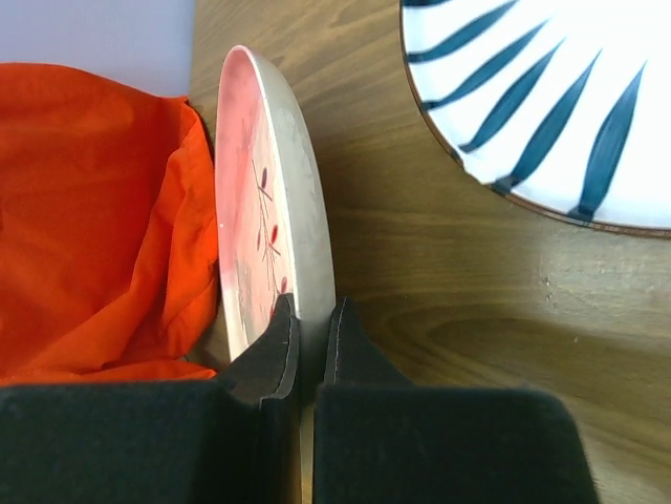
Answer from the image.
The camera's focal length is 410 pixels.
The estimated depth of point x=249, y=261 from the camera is 0.255 m.
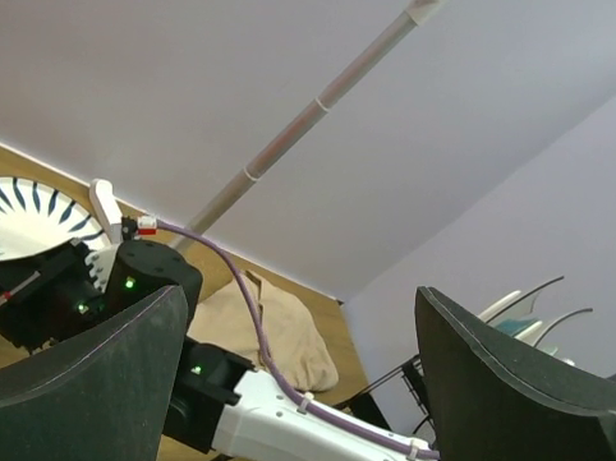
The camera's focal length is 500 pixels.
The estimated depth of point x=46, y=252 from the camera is 0.467 m.
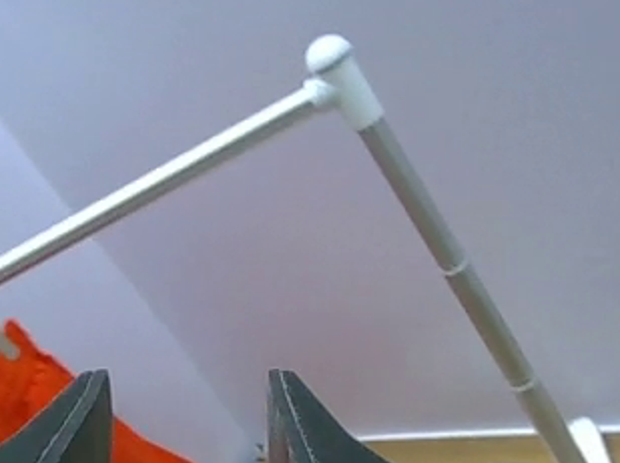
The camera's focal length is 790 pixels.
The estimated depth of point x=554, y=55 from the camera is 0.693 m.
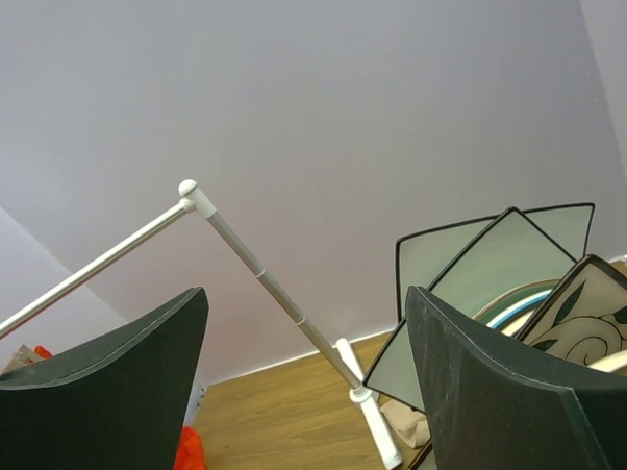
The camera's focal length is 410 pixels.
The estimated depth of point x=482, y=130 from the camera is 0.714 m.
